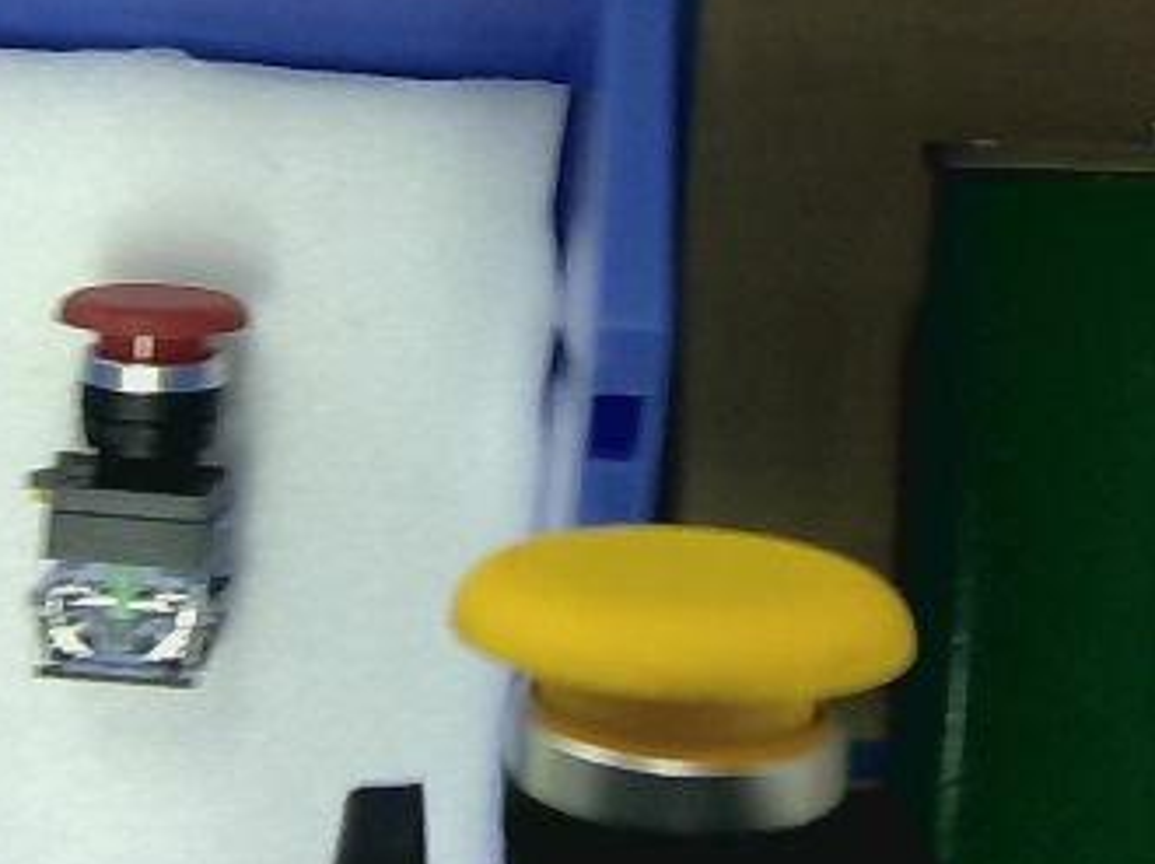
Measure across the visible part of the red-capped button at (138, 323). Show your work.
Physical span ≈ 3.6 cm
Opposite edges: (68, 323), (246, 323)
Apparent span = 246 - 68 = 178 px
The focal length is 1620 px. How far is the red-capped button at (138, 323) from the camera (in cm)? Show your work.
Distance from the camera = focal length × physical span / apparent span = 1620 × 3.6 / 178 = 32.8 cm
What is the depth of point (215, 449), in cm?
34.2
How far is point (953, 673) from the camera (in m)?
0.313
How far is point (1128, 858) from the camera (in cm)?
31.5
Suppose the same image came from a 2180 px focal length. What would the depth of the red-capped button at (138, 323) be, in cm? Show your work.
Distance from the camera = focal length × physical span / apparent span = 2180 × 3.6 / 178 = 44.1 cm
